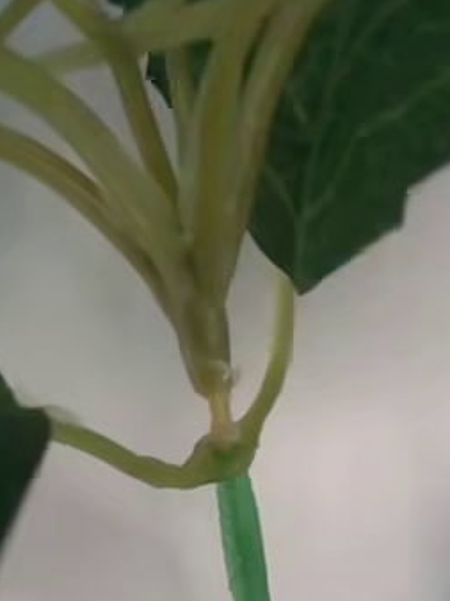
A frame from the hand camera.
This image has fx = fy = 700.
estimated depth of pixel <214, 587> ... 122mm
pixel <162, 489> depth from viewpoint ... 116mm
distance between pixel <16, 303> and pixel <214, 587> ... 61mm
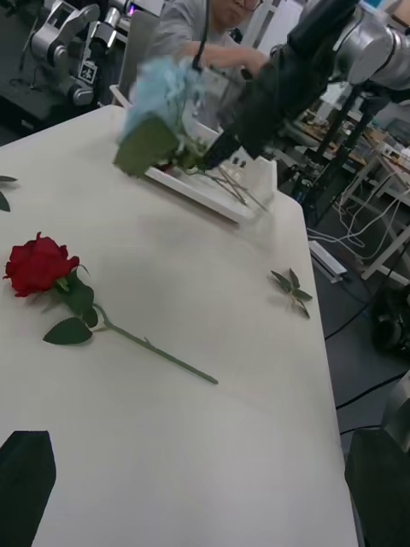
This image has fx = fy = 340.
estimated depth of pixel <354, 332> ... 2219mm
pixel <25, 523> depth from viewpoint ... 92mm
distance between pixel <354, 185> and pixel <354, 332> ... 2404mm
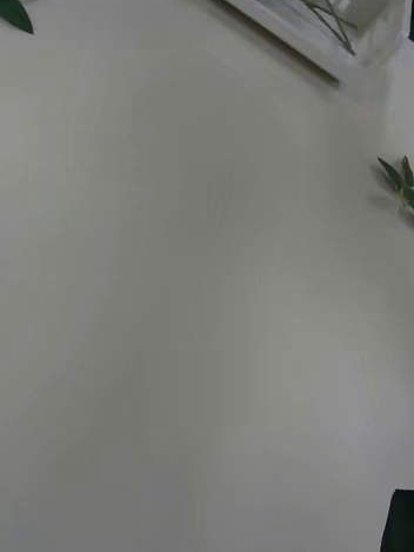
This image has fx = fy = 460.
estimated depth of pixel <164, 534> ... 325mm
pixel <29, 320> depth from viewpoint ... 354mm
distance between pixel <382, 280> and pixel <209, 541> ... 380mm
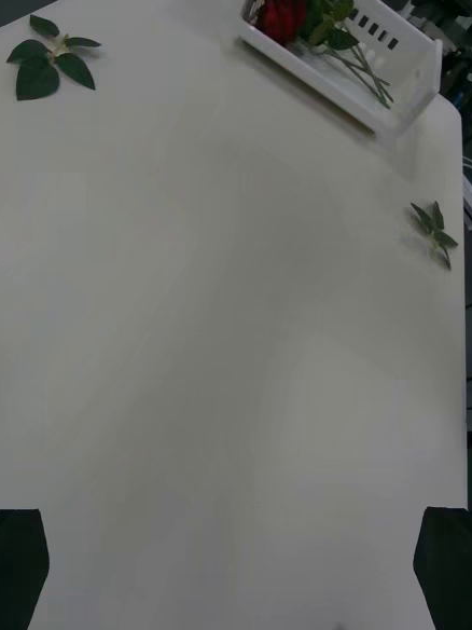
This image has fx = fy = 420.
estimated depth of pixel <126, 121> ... 516mm
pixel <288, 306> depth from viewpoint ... 481mm
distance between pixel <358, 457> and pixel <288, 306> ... 175mm
